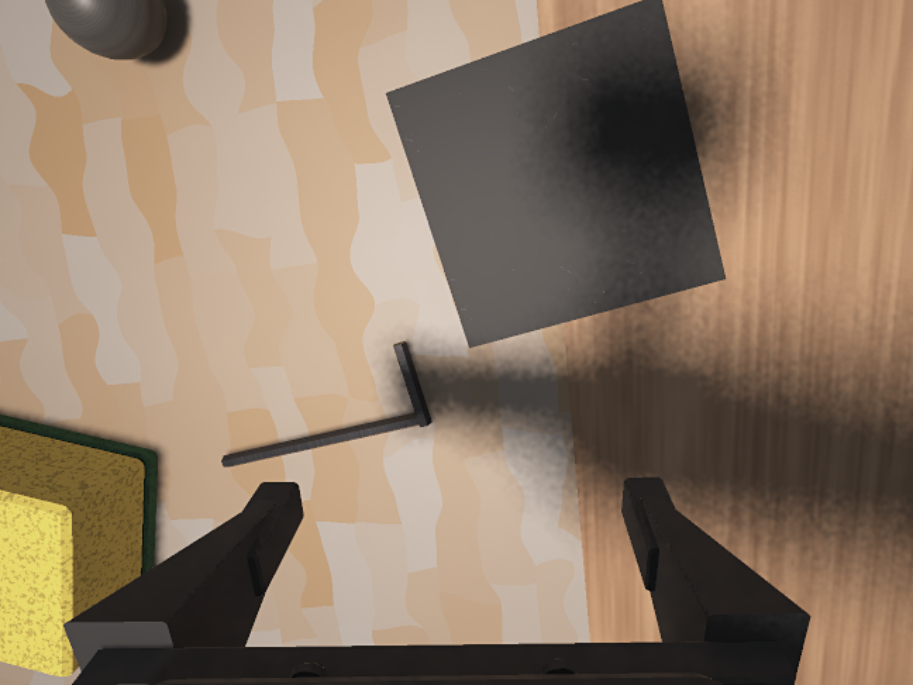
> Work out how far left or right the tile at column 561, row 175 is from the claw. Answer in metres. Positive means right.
0.028
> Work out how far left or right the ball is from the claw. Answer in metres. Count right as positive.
-0.102
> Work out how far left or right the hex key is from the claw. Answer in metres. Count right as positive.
-0.045
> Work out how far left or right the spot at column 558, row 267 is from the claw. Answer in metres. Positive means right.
0.028
